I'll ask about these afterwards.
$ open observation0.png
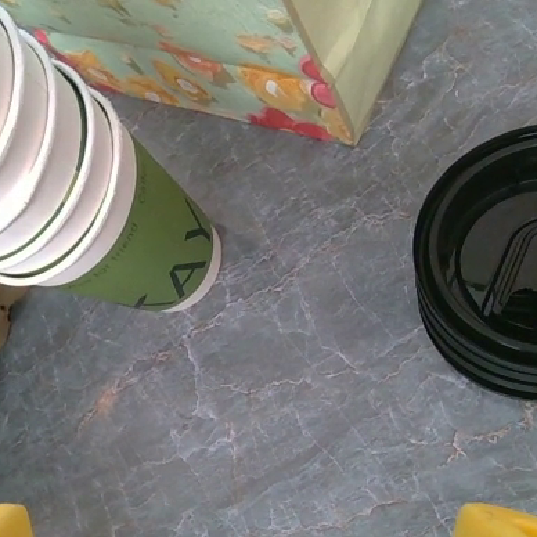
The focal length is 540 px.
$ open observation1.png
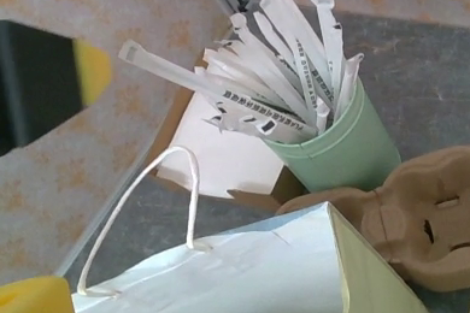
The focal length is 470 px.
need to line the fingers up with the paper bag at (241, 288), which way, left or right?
Pretty sure it's left.

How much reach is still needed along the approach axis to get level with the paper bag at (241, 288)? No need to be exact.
Still 16 cm.

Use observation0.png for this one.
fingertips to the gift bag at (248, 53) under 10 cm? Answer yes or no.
No

